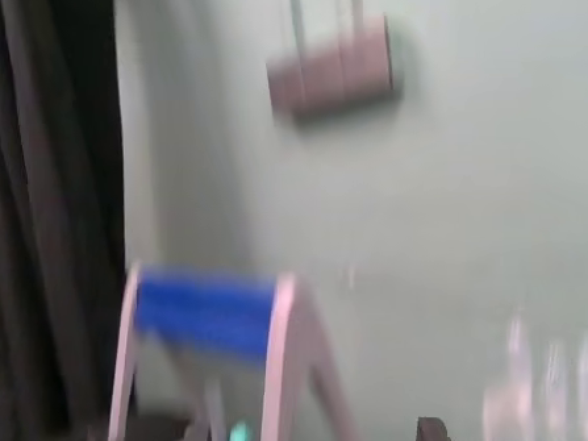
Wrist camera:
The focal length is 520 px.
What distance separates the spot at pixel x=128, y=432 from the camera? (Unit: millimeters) about 788 millimeters
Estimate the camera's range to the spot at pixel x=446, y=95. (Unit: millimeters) about 733 millimeters
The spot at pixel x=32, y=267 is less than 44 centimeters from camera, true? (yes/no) no
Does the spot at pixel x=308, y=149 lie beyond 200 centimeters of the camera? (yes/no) no
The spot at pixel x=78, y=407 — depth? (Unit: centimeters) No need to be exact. about 94 centimeters
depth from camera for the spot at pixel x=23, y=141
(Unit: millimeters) about 947 millimeters
